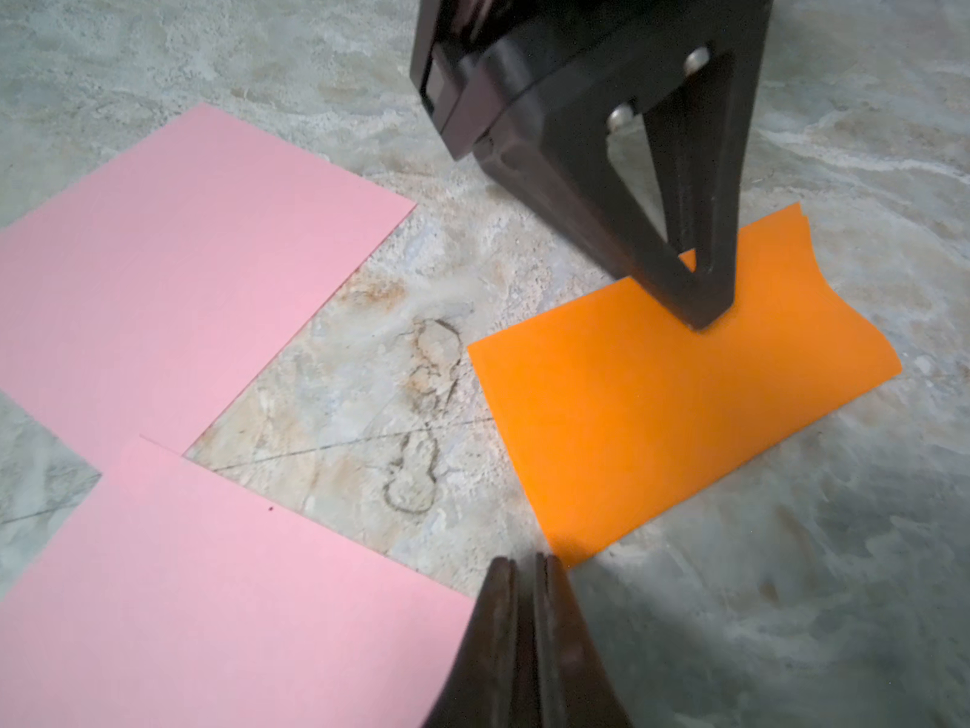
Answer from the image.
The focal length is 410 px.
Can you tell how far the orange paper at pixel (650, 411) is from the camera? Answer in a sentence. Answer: It's about 0.115m away.
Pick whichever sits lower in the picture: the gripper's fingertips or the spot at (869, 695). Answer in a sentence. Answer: The spot at (869, 695) is lower in the picture.
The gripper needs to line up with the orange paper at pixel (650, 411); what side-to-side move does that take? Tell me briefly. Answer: For the orange paper at pixel (650, 411): 0.036m to the right.
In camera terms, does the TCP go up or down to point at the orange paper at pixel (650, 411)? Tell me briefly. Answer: Up in the wrist-cam view.
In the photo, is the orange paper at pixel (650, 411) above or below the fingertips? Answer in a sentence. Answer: The orange paper at pixel (650, 411) appears above the fingertips in the photo.
